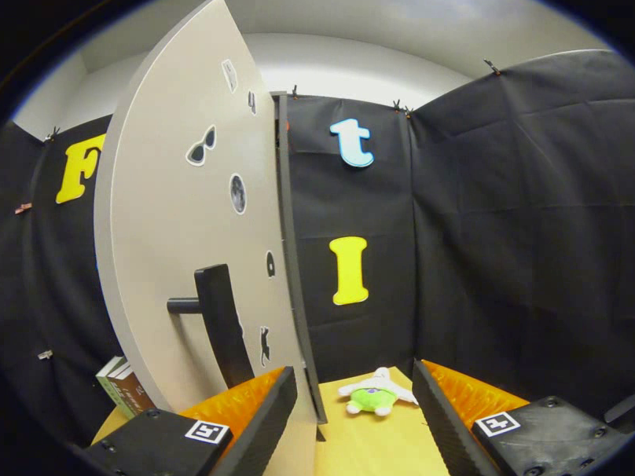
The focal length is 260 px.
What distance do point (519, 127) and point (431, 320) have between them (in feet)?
3.662

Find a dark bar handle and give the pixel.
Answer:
(222,321)

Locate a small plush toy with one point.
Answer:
[375,393]

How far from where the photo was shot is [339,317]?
1.194 metres

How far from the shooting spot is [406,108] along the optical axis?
1408 millimetres

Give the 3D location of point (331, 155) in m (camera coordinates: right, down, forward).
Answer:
(0.059, -0.481, 1.242)

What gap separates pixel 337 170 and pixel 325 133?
0.252m

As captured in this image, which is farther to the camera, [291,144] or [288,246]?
[291,144]

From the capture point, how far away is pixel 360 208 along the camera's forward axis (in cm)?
125.5

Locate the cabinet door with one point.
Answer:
(186, 227)

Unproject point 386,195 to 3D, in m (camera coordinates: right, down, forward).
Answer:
(0.351, -0.261, 1.291)

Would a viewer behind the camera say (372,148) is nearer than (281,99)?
No

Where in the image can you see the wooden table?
(367, 463)

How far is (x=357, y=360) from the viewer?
1194 mm

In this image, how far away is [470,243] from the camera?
954 millimetres

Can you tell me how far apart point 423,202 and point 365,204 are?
318 mm

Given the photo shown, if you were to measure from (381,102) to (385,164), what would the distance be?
53.8 cm

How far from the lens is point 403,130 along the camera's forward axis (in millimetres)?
1372

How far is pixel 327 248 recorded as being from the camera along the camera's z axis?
3.962 feet

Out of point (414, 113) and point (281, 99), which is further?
point (414, 113)

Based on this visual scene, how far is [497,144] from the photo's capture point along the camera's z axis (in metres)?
0.752
